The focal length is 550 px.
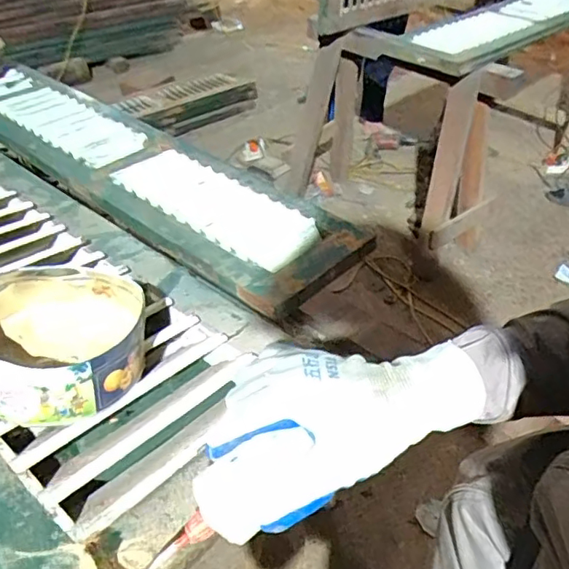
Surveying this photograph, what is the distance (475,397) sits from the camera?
34.4 centimetres

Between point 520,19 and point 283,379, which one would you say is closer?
point 283,379

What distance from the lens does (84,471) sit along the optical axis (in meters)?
0.40

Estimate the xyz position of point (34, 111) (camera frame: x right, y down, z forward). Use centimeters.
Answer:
(-59.9, -41.2, 131.9)

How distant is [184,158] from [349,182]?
144.8cm

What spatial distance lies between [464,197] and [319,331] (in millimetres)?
685

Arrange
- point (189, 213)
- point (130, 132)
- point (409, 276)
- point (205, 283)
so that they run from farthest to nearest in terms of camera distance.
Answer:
point (409, 276) > point (130, 132) > point (189, 213) > point (205, 283)

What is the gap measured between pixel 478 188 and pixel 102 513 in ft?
6.21

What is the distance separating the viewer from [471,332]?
1.210 ft

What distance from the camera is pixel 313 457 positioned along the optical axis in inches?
13.18

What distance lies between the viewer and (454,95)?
1.73 meters

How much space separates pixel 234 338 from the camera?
553mm

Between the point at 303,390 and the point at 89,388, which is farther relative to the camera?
the point at 89,388

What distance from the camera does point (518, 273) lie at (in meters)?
2.08

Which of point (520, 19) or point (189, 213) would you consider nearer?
point (189, 213)

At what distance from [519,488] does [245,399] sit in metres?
0.20

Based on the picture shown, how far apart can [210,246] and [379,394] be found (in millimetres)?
678

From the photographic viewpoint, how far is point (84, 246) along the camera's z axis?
2.124ft

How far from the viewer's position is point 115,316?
1.701 feet

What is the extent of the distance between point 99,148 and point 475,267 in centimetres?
142.2

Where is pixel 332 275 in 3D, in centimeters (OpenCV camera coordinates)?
(8.2, -1.5, 96.9)

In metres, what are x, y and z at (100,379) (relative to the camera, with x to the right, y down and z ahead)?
(-0.145, 0.075, 0.422)

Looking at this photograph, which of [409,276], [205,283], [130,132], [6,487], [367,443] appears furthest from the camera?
[409,276]
